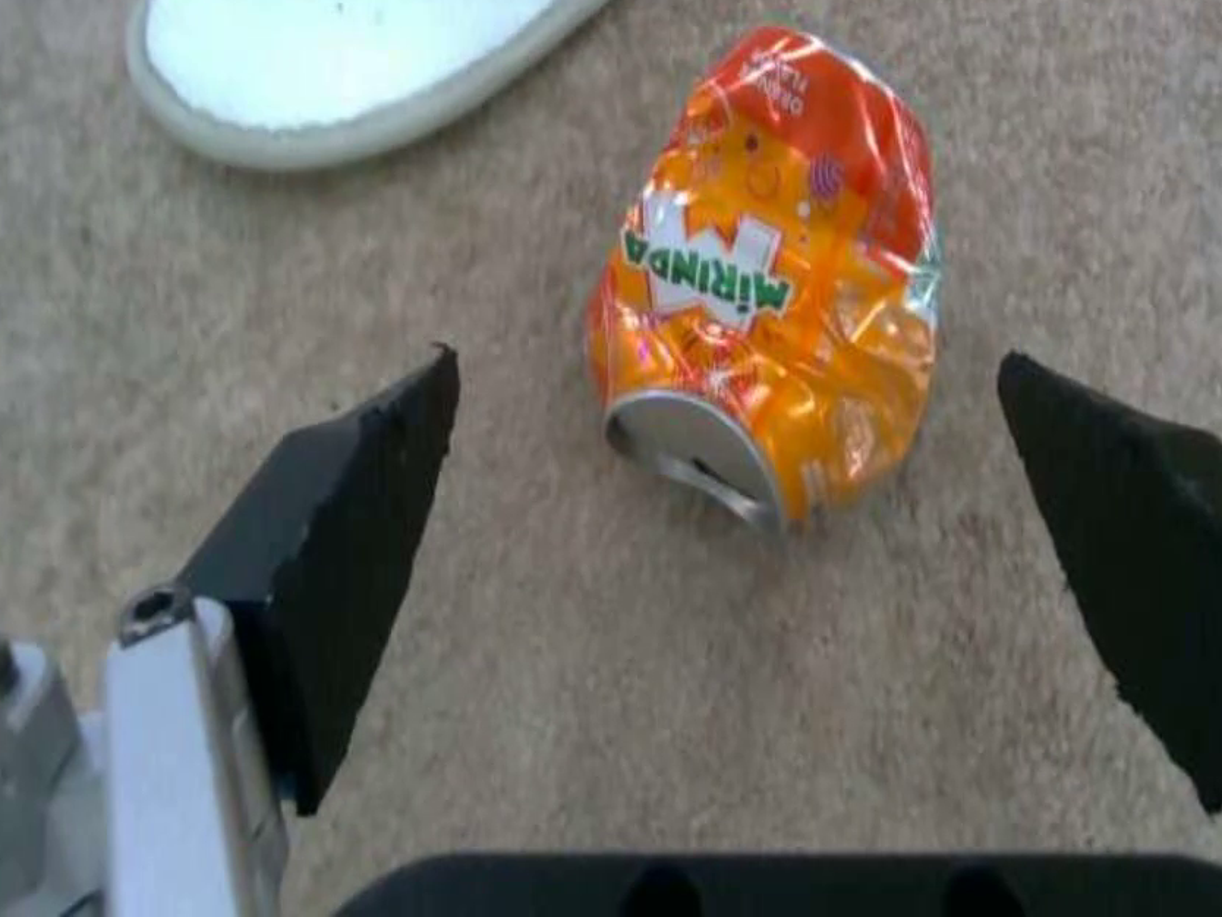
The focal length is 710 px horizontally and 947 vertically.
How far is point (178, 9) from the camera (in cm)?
23.6
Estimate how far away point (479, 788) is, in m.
0.179
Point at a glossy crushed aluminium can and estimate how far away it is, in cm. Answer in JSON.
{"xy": [765, 306], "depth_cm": 18.2}
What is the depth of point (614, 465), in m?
0.211
